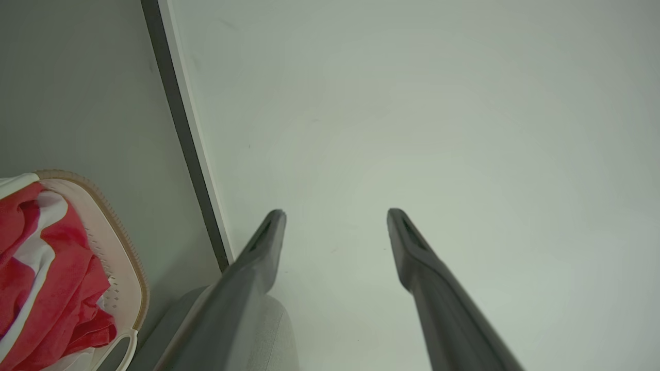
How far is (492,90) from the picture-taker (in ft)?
1.838

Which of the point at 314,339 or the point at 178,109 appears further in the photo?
the point at 314,339

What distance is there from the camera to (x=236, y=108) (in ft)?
2.085

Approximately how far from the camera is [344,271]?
2.901 feet

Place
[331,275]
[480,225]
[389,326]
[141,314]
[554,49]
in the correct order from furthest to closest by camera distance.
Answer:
[389,326]
[331,275]
[480,225]
[554,49]
[141,314]

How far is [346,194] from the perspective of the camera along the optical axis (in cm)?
73.0

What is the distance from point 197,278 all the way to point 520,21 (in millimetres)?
1079

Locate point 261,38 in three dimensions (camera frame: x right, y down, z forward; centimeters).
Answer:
(-15.6, -35.2, 55.0)

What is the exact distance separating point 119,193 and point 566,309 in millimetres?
1406

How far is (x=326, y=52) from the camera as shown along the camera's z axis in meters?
0.553

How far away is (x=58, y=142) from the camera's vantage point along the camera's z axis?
0.392 m

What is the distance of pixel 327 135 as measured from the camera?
648mm

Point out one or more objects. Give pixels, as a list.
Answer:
- clothing (46, 278)

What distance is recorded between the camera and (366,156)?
2.191 feet

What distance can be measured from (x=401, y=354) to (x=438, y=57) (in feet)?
3.842

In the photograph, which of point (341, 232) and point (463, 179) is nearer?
point (463, 179)

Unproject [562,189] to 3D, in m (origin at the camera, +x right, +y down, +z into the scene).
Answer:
(0.625, -0.019, 0.658)

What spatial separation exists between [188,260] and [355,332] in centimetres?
72.5
